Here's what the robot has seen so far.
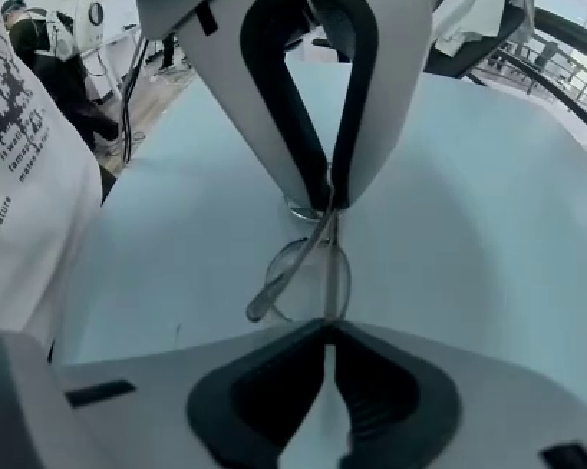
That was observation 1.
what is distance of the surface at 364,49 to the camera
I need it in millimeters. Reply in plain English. Depth: 68 millimetres.
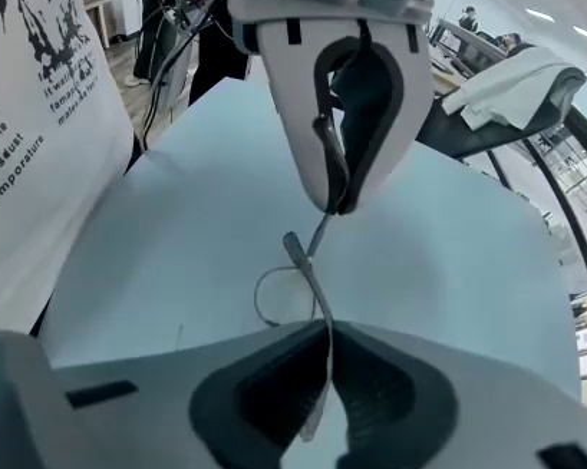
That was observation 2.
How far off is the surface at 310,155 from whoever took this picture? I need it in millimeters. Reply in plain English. Roughly 115 millimetres.
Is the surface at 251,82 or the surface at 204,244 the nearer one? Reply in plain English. Going with the surface at 204,244.
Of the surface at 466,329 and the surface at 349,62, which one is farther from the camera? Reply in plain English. The surface at 466,329, I'd say.
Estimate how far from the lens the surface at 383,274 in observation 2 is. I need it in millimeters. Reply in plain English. About 225 millimetres.
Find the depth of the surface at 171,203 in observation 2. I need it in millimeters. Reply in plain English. 228 millimetres or so.
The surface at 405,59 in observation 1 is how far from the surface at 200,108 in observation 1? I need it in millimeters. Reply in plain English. approx 294 millimetres
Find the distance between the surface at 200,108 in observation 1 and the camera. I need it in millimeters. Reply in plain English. Somewhere near 274 millimetres.
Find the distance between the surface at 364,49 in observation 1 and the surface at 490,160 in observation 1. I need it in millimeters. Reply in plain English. About 243 millimetres.
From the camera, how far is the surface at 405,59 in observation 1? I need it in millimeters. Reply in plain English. Roughly 66 millimetres from the viewpoint.
